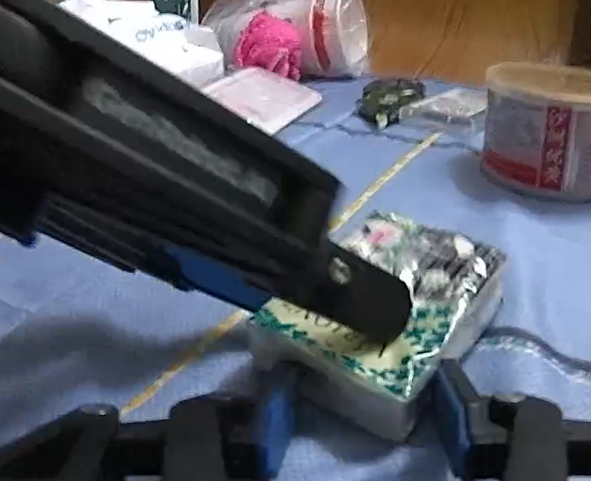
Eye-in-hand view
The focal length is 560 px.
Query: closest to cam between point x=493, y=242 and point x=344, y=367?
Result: point x=344, y=367
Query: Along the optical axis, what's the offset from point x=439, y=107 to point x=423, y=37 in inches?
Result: 6.1
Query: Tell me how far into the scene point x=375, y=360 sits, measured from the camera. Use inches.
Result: 5.6
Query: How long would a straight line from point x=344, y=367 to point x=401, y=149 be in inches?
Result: 8.4
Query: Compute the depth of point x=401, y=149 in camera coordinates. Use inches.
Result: 13.1
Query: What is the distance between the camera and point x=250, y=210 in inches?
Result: 3.8
